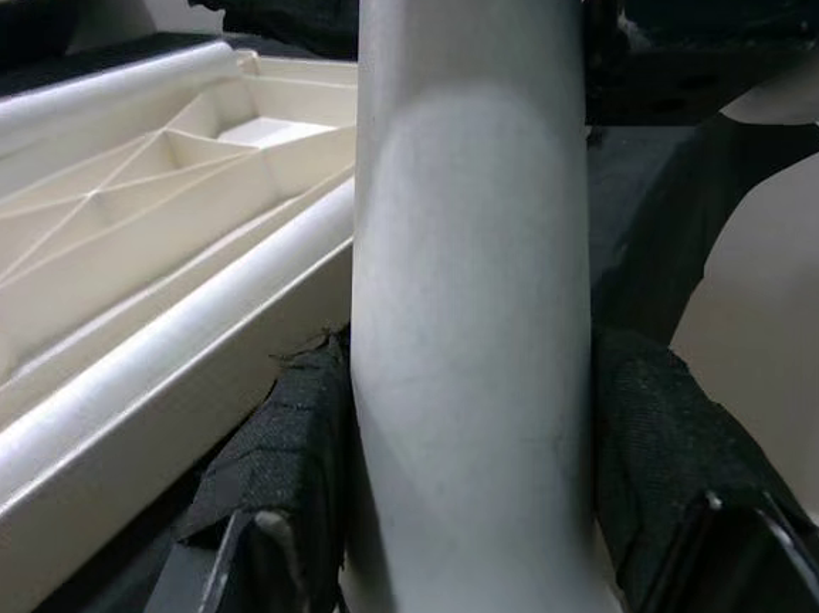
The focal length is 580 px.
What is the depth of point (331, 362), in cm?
8.7
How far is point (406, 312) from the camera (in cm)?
7.9
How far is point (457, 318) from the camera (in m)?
0.077
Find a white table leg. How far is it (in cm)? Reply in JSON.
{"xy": [469, 328], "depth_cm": 7.7}
